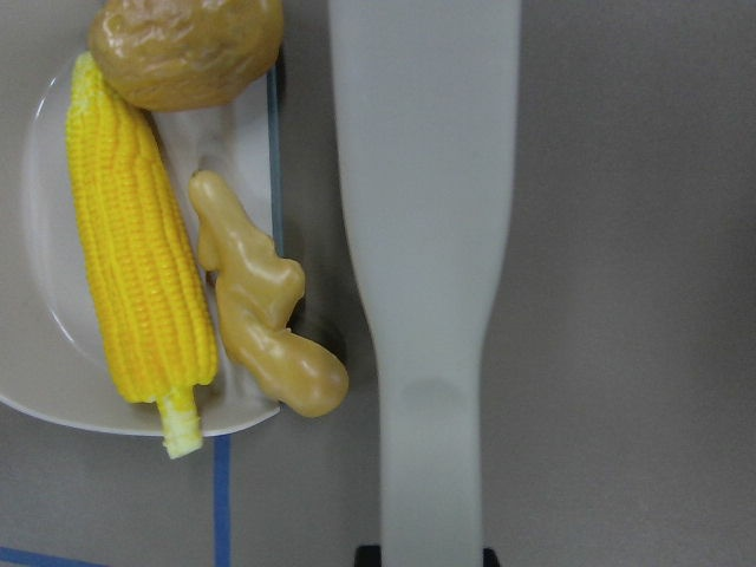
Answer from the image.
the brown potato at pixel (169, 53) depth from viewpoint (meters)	0.236
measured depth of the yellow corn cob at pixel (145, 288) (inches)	10.1
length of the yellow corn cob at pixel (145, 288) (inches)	7.9
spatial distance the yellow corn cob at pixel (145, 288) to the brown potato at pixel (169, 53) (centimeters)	10.6
